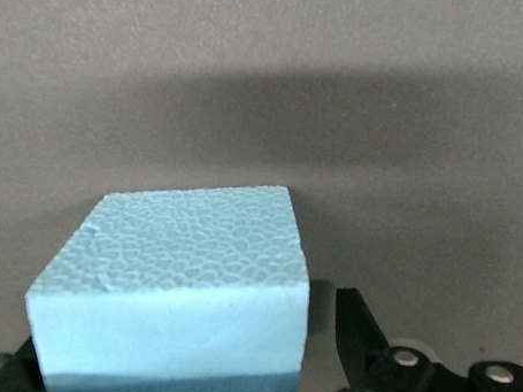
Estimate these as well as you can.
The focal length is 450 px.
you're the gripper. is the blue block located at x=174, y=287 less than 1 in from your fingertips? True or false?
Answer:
false
